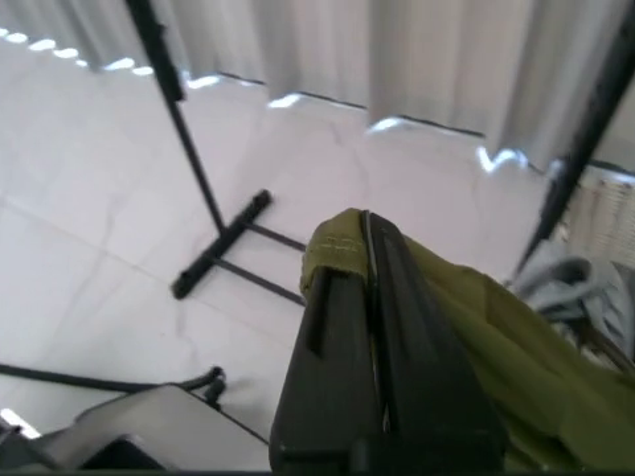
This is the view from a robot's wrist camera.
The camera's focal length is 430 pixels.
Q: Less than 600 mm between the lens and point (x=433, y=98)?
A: No
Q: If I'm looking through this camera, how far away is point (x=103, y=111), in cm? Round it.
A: 171 cm
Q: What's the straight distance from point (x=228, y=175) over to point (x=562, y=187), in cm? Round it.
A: 105 cm
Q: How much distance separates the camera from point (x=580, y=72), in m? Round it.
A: 1.03 m
